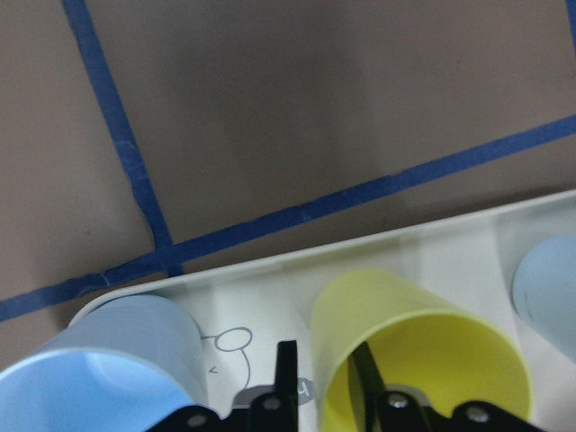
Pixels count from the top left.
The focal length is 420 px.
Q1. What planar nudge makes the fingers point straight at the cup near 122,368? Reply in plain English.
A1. The end effector points straight at the cup near 122,368 after shifting 9.5 cm to the left and 2.1 cm down.

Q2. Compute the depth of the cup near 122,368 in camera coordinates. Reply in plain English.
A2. From the viewpoint of this photo, the cup near 122,368 is 20.4 cm away.

